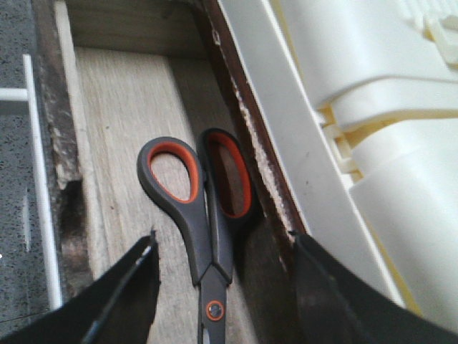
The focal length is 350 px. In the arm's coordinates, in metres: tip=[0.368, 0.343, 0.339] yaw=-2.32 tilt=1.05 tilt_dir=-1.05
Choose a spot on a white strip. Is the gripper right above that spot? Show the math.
White strip: pixel (50, 254)
Going straight down, the gripper lands at: (153, 318)
Gap right in the image ≈ -0.055 m
Gap up in the image ≈ 0.010 m
Image right, in the arm's axes = (cos(yaw), sin(yaw)) = (cos(-2.32), sin(-2.32)) = (-0.681, -0.732)
Image up, in the arm's axes = (-sin(yaw), cos(yaw)) = (0.732, -0.681)
Move = gap right × image right + gap up × image up = -0.055 × (-0.681, -0.732) + 0.010 × (0.732, -0.681) = (0.045, 0.033) m
Target = tip + move = (0.368, 0.343) + (0.045, 0.033) = (0.413, 0.376) m
Length of the move = √(0.045² + 0.033²) = 0.056 m
Lined up (within 0.02 m)? 0.056 ≥ 0.02, so no
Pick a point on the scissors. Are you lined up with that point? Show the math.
Scissors: pixel (209, 231)
Going straight down, the gripper lands at: (153, 318)
Gap right in the image ≈ 0.025 m
Gap up in the image ≈ 0.048 m
Image right, in the arm's axes = (cos(yaw), sin(yaw)) = (cos(-2.32), sin(-2.32)) = (-0.681, -0.732)
Image up, in the arm's axes = (-sin(yaw), cos(yaw)) = (0.732, -0.681)
Move = gap right × image right + gap up × image up = 0.025 × (-0.681, -0.732) + 0.048 × (0.732, -0.681) = (0.018, -0.051) m
Target = tip + move = (0.368, 0.343) + (0.018, -0.051) = (0.386, 0.292) m
Length of the move = √(0.018² + (-0.051)²) = 0.054 m
Lined up (within 0.02 m)? 0.054 ≥ 0.02, so no
